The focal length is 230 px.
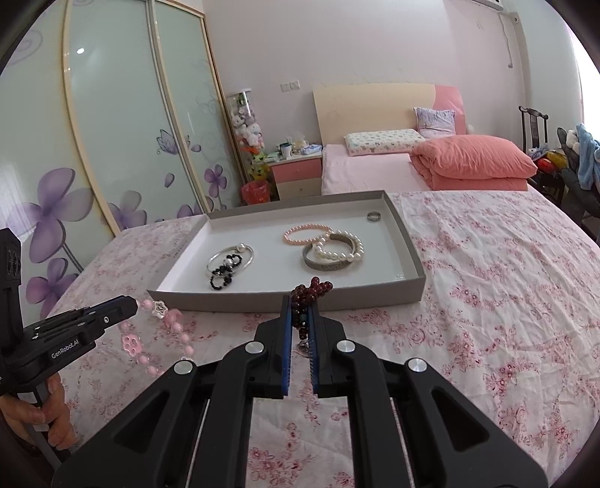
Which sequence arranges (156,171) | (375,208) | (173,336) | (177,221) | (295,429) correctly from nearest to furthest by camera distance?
(295,429) → (173,336) → (375,208) → (177,221) → (156,171)

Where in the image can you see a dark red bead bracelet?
[309,291]

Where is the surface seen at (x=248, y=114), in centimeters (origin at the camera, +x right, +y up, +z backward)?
(-46.6, 117.2, -183.2)

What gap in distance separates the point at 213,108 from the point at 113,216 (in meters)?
1.444

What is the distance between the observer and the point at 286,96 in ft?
6.160

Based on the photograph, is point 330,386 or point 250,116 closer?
point 330,386

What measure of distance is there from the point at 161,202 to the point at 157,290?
3.986ft

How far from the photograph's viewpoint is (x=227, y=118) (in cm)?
199.7

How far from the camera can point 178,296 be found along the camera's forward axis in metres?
0.240

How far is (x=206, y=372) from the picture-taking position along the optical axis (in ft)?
0.215

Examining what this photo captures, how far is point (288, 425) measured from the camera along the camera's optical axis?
0.137 metres

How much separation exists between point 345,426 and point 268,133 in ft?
7.728

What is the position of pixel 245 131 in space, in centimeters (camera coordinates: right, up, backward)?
(-50.2, 103.5, -192.3)

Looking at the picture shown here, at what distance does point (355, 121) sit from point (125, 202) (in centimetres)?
192.1

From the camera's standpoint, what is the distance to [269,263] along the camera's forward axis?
12.10 inches

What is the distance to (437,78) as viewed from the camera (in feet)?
4.940

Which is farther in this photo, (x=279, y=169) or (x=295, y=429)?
(x=279, y=169)

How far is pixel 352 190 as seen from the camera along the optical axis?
46.36 inches
